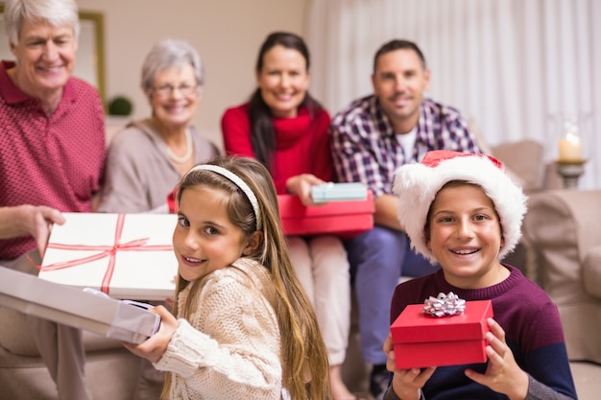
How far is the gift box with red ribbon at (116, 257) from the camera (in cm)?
206.1
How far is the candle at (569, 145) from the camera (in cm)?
328.7
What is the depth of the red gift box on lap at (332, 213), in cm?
250.4
